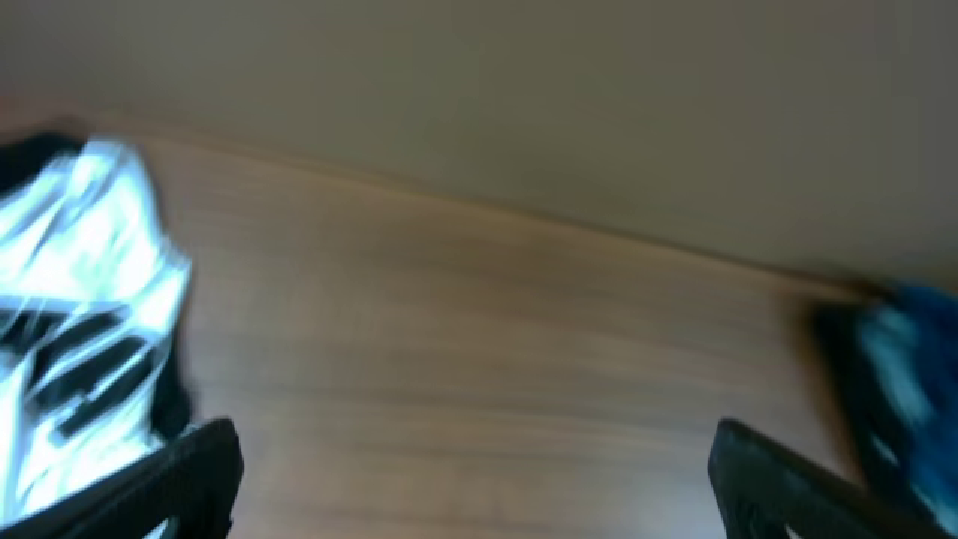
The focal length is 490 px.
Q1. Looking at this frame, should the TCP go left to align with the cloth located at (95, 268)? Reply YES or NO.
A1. YES.

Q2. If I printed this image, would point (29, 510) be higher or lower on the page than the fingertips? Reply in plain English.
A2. Point (29, 510) is lower in the image.

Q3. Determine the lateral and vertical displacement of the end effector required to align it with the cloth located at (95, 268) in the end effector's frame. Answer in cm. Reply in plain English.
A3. Go 31.1 cm to the left and 9.7 cm down.

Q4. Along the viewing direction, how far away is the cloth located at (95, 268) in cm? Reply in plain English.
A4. 38.8 cm from the camera.

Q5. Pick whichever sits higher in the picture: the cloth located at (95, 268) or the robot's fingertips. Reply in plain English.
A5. The cloth located at (95, 268) is higher in the picture.

